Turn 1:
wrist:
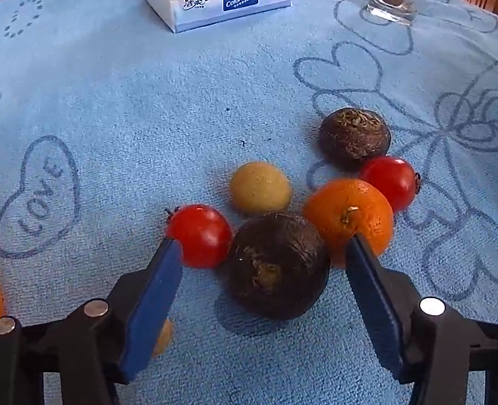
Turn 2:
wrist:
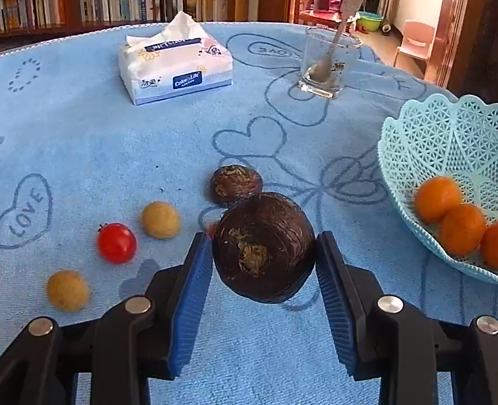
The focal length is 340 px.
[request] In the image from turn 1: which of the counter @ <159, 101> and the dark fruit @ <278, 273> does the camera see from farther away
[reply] The counter is more distant.
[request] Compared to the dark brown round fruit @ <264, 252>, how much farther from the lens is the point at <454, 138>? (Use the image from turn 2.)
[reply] Depth difference is 17.2 cm.
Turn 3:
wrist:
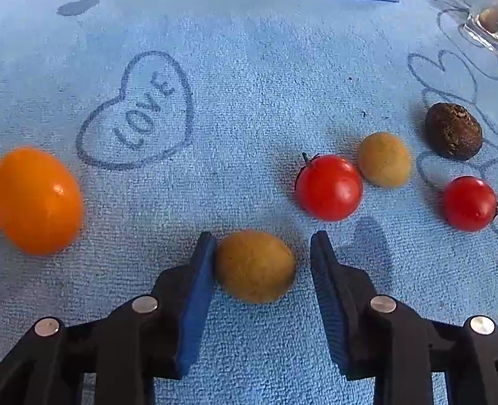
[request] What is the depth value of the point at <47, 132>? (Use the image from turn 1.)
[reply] 18.5 cm or so.
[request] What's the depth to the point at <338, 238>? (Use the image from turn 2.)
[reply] About 23.6 cm.
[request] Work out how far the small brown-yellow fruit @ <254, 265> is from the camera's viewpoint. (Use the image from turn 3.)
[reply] It's 10.7 cm away.
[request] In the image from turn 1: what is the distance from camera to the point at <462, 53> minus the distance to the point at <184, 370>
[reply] 13.1 cm behind.
